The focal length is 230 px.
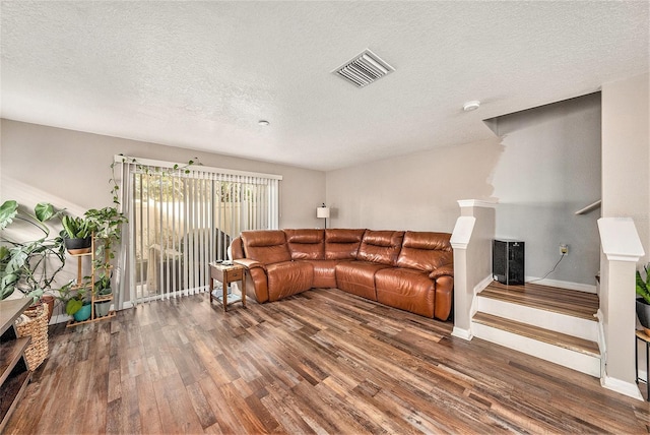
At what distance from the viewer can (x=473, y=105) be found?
88.6 inches

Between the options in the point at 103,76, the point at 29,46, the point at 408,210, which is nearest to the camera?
the point at 29,46

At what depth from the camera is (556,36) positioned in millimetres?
1399

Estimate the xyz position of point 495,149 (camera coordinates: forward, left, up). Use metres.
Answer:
(3.25, -2.41, 0.96)

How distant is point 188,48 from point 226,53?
234 millimetres

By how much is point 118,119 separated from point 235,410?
313 centimetres

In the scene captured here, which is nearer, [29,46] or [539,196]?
[29,46]

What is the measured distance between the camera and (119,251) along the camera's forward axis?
125 inches

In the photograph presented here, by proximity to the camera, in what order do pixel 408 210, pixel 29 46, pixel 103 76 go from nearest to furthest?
pixel 29 46, pixel 103 76, pixel 408 210

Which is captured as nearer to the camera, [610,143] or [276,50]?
[276,50]

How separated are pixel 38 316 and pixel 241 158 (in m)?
3.21

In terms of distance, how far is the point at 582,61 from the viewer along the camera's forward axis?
1629 millimetres

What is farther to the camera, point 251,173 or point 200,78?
point 251,173

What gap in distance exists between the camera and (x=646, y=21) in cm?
130

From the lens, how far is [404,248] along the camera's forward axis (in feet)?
12.4

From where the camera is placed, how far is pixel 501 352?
209 cm

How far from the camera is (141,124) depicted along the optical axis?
9.02ft

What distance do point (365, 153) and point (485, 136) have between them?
1.79 metres

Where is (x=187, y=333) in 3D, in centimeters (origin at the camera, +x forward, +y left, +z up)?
(245, 147, -124)

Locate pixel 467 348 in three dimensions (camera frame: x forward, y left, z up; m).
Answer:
(2.16, -1.34, -1.23)

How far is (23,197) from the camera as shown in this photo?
2.63m

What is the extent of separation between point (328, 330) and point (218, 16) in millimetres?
2715

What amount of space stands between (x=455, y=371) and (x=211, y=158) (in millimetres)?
4362
